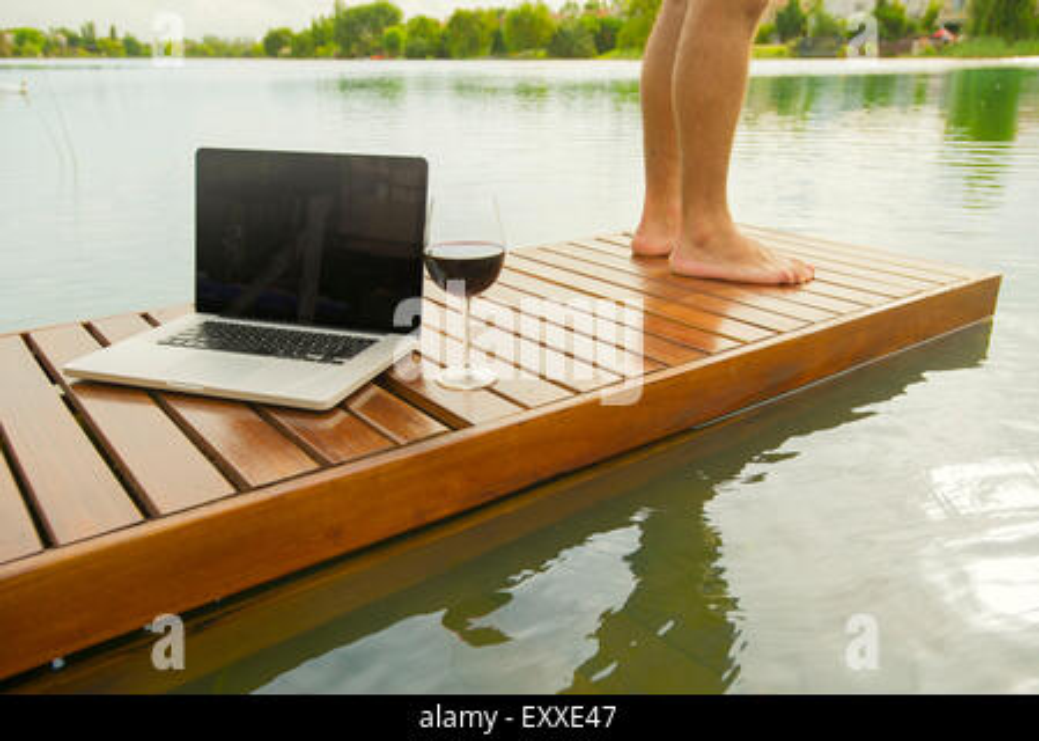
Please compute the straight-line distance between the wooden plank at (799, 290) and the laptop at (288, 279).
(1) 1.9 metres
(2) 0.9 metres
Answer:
(2)
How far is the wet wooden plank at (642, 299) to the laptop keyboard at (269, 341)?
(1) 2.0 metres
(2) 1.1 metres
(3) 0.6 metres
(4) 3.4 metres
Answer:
(3)
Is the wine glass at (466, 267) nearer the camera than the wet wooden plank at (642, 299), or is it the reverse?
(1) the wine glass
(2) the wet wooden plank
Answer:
(1)
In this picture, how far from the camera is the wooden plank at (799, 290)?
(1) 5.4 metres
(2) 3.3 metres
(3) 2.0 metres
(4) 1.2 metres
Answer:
(3)
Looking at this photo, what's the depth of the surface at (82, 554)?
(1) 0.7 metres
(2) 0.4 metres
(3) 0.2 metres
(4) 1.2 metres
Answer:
(4)
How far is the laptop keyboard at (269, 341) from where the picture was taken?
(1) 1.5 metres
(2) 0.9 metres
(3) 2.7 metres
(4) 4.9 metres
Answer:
(1)
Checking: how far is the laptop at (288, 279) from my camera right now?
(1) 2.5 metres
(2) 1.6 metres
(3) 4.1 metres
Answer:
(2)
